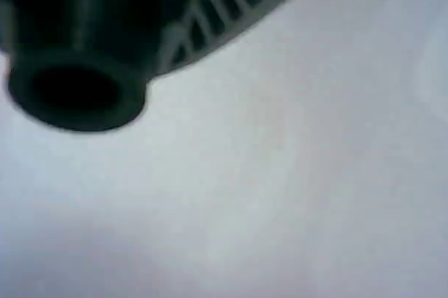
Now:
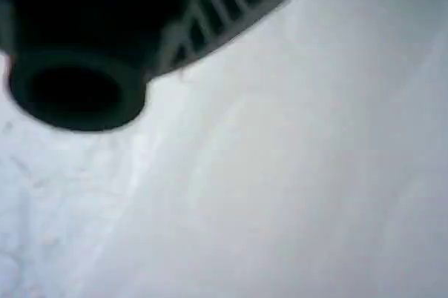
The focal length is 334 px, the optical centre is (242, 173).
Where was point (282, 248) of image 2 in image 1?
[360, 272]
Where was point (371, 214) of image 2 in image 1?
out of view
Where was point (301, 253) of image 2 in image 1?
[381, 280]
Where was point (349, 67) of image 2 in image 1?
out of view
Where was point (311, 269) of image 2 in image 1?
[387, 296]
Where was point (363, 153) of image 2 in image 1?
out of view
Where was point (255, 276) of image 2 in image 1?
[318, 294]
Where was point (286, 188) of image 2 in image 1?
[387, 210]
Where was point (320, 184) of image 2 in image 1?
[435, 210]
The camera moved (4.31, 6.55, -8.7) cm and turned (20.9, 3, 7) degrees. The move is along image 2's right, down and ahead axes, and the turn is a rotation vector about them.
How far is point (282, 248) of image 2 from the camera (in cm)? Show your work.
Same point in image 1: (360, 272)
Lens distortion: small
Corrected for the turn = (360, 272) rotated by (-20.9, -3, -7) degrees = (382, 406)
Parallax in y = 406 - 248 = 158 px
Pixels from centre = 406 - 173 = 233 px
Depth = (focal length * move down - pixels from centre * move ahead) / parallax = (334 * 6.55 - 233 * (-8.7)) / 158 = (2187.7 - (-2027.1)) / 158 = 4214.8 / 158 = 26.7 cm
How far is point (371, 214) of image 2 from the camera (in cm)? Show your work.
Same point in image 1: out of view, so can't triangulate
Estimated depth: about 26.8 cm
